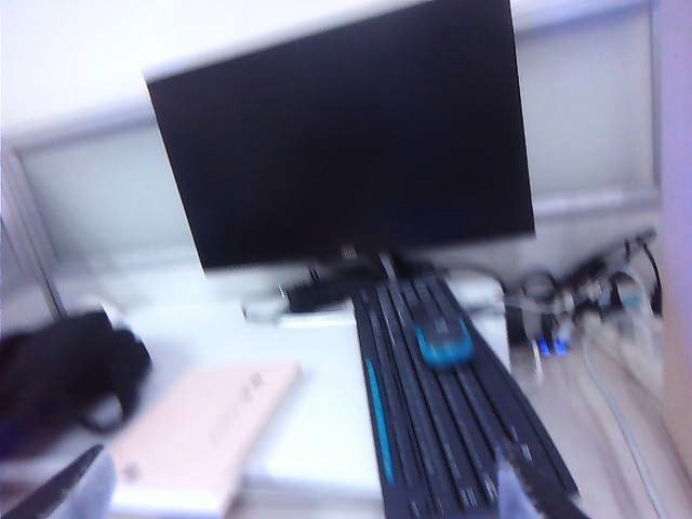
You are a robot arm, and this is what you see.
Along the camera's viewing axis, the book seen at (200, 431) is 52.0 cm out.
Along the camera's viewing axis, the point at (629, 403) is 54.6 cm out.
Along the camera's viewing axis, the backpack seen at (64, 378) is 56.5 cm out.
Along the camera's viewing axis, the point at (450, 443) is 42.7 cm out.
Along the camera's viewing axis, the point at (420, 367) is 54.3 cm out.
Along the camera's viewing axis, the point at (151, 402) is 63.7 cm out.
